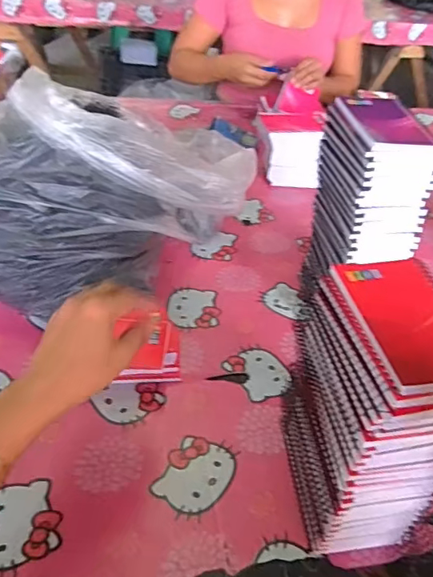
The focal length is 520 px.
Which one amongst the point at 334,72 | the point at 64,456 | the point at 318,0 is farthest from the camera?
the point at 334,72

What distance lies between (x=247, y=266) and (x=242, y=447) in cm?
32.2

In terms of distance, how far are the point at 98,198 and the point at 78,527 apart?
37.8 centimetres

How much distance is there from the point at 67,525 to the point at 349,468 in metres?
0.28

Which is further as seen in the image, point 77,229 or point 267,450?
point 77,229

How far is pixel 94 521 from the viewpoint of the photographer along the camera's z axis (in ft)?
1.67

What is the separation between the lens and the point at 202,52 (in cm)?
132.2

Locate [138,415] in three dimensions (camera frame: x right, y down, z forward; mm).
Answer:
(-88, 145, 601)

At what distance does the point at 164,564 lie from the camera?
48.1cm

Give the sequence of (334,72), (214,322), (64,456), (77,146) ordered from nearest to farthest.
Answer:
(64,456)
(77,146)
(214,322)
(334,72)

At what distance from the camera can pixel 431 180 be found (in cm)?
55.8

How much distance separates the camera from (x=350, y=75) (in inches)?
53.90

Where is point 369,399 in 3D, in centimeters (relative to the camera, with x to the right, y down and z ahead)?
(10.8, 7.8, 35.8)

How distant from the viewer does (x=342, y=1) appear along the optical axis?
4.099ft

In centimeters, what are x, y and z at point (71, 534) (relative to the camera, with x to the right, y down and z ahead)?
(-13.4, 22.9, 49.9)

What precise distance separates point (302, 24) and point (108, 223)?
874 mm

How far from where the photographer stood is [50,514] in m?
0.51

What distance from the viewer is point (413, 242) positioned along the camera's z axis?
612 millimetres

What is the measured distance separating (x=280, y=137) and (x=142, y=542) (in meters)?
0.70

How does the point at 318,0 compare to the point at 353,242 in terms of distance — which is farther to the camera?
the point at 318,0

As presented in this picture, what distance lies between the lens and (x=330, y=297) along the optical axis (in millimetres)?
409

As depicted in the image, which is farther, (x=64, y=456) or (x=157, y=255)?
(x=157, y=255)

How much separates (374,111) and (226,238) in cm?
34.2
